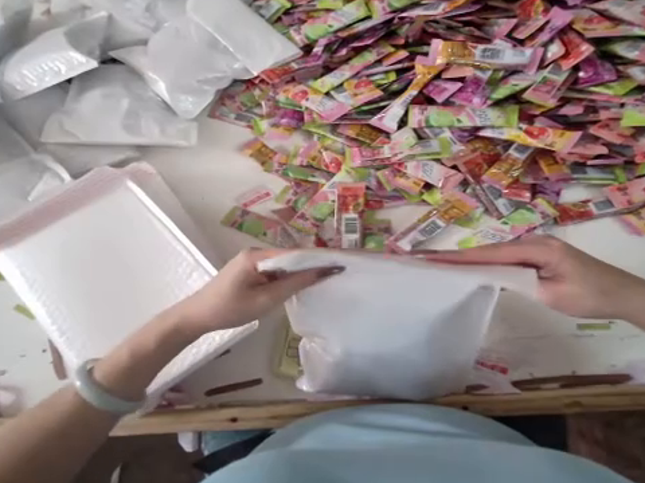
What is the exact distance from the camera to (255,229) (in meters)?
0.497

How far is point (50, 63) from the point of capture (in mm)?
488

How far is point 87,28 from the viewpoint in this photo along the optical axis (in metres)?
0.518

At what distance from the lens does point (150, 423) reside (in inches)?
16.55

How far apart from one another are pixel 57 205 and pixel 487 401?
1.608 ft

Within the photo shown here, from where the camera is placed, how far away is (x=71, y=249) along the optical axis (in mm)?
428

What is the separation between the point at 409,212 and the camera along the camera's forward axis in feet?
1.608

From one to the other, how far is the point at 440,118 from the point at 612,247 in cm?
26.3

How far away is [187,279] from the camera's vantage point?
421 mm

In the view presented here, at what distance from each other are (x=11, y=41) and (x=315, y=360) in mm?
689

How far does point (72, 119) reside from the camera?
494mm

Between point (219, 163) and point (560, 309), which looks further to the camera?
point (219, 163)

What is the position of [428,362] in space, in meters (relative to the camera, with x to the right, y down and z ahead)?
(0.087, 0.129, 0.369)

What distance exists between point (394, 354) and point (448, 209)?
8.63 inches

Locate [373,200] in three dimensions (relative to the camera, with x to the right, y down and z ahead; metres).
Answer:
(0.059, -0.064, 0.488)

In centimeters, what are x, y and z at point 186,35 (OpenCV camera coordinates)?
(-17.2, -34.5, 50.2)

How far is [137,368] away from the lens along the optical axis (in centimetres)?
31.7

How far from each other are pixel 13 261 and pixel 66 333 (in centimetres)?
11.9

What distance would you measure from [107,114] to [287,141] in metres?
0.220
